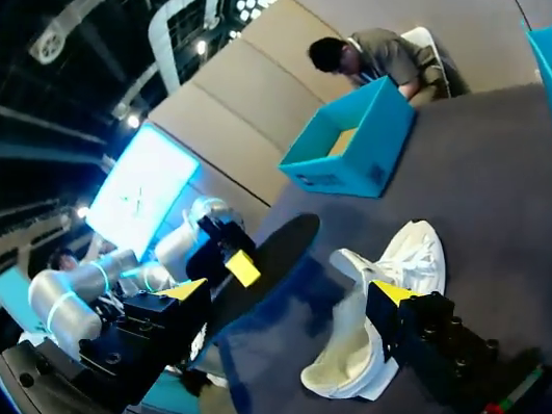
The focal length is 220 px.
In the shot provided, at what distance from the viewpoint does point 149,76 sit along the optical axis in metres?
4.16

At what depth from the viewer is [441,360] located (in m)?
0.04

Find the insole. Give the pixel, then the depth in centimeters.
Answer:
[269,260], 23.0 centimeters

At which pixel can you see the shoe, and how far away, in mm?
(418, 263), 228 mm

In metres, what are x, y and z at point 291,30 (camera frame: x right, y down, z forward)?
(0.143, -2.012, 1.906)

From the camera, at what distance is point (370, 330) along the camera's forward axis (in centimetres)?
19.5

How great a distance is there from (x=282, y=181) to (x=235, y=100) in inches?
39.14

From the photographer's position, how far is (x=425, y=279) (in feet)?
0.75

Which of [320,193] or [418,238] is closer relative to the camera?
[418,238]

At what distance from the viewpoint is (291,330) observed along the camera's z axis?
17.15 inches

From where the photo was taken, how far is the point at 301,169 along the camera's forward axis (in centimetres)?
60.4

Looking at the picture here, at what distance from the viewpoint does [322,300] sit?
0.42 meters

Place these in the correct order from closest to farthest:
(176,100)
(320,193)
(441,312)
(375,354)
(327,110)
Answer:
1. (441,312)
2. (375,354)
3. (320,193)
4. (327,110)
5. (176,100)

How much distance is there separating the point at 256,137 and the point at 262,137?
0.237ft

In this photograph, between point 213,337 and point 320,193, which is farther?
point 320,193

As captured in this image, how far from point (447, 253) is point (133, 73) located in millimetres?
6251

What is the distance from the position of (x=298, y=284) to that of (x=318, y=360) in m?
0.29

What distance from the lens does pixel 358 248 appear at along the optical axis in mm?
432

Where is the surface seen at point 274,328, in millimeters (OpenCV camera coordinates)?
(-6, 300, 485)
